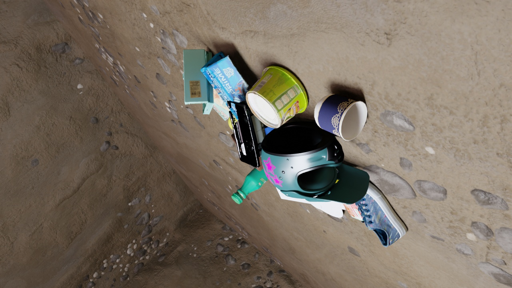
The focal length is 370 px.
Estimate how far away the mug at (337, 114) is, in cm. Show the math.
Opposite edges: (317, 103), (363, 127)
Physical span ≈ 11.3 cm
Span in pixels = √((363 - 317)² + (127 - 103)²) = 52 px
Distance from the camera = focal length × physical span / span in pixels = 370 × 11.3 / 52 = 80.4 cm
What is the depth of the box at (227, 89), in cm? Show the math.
Opposite edges: (202, 66), (238, 119)
Physical span ≈ 18.2 cm
Span in pixels = √((238 - 202)² + (119 - 66)²) = 64 px
Distance from the camera = focal length × physical span / span in pixels = 370 × 18.2 / 64 = 105.2 cm
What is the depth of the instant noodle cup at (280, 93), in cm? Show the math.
Opposite edges: (263, 70), (304, 111)
Physical span ≈ 14.6 cm
Span in pixels = √((304 - 263)² + (111 - 70)²) = 58 px
Distance from the camera = focal length × physical span / span in pixels = 370 × 14.6 / 58 = 93.1 cm
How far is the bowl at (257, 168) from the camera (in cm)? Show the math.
Opposite edges: (232, 133), (261, 170)
Physical span ≈ 14.7 cm
Span in pixels = √((261 - 232)² + (170 - 133)²) = 47 px
Distance from the camera = focal length × physical span / span in pixels = 370 × 14.7 / 47 = 115.7 cm
